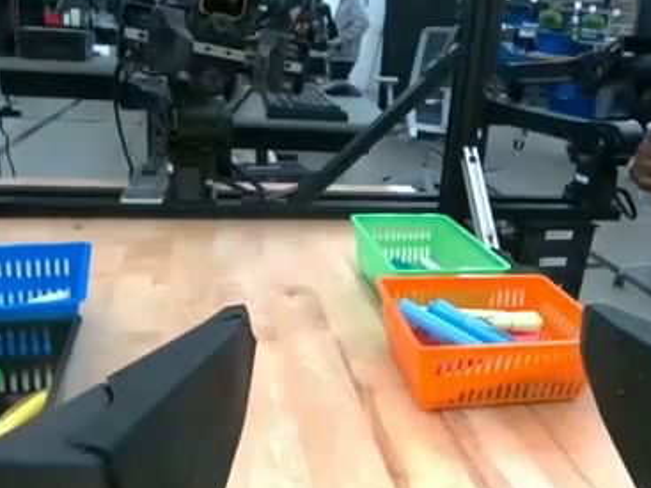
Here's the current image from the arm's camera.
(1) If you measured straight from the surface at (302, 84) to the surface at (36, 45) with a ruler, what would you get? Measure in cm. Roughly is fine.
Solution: ~69 cm
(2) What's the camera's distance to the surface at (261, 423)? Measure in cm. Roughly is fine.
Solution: ~38 cm
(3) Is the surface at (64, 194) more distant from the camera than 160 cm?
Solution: no
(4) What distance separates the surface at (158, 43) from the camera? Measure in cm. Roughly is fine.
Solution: ~53 cm
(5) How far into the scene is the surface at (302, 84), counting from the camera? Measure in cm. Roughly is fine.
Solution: ~61 cm
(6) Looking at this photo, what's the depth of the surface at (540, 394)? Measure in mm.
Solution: ~411 mm
